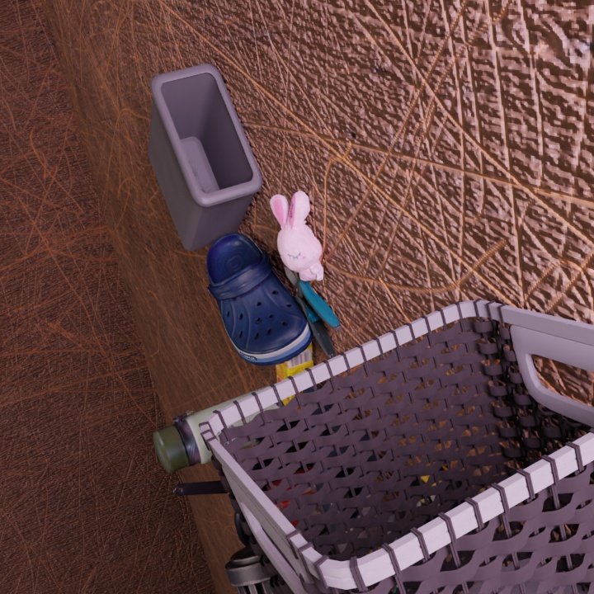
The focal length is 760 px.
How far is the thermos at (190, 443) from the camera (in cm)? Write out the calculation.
Edges: (164, 469), (252, 393)
True size across the line of sight ≈ 17.5 cm
Apparent size = √((252 - 164)² + (469 - 393)²) = 116 px
Depth = focal length · true size / apparent size = 760 · 17.5 / 116 = 114.7 cm
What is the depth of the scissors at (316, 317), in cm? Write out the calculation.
Edges: (287, 267), (327, 356)
True size across the line of sight ≈ 12.3 cm
Apparent size = √((327 - 287)² + (356 - 267)²) = 98 px
Depth = focal length · true size / apparent size = 760 · 12.3 / 98 = 95.4 cm
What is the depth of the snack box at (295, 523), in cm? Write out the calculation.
Edges: (301, 463), (335, 593)
True size across the line of sight ≈ 19.7 cm
Apparent size = √((335 - 301)² + (593 - 463)²) = 134 px
Depth = focal length · true size / apparent size = 760 · 19.7 / 134 = 111.7 cm
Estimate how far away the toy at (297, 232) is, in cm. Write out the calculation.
Edges: (296, 192), (311, 281)
True size across the line of sight ≈ 10.7 cm
Apparent size = √((311 - 296)² + (281 - 192)²) = 90 px
Depth = focal length · true size / apparent size = 760 · 10.7 / 90 = 90.4 cm
